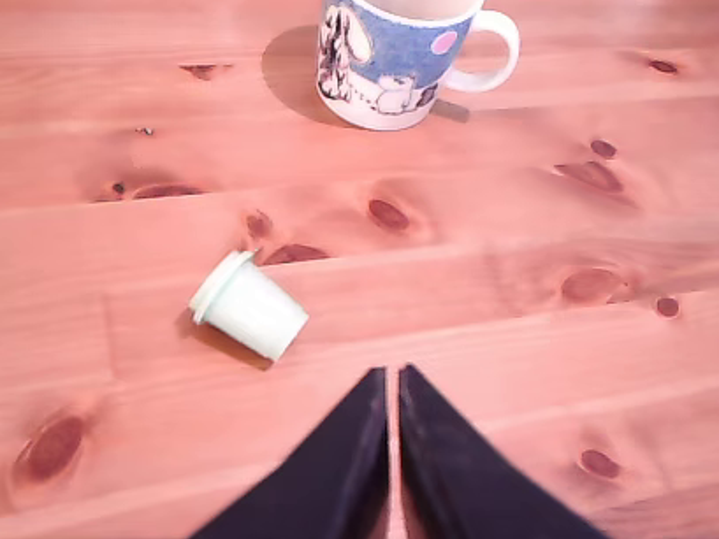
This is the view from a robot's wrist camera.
Is it the case that point (637, 69) lies farther from the camera than the cup at (399, 25)? Write 1 for yes and 0 for no.
Answer: 1
What's the camera's distance to the capsule at (248, 302), in cm? Reply in plain English.
Answer: About 33.1 centimeters from the camera.
Estimate the distance from the camera to point (129, 143). Report lengths in cm. Reply in plain English.
Answer: 39.7 centimeters from the camera.
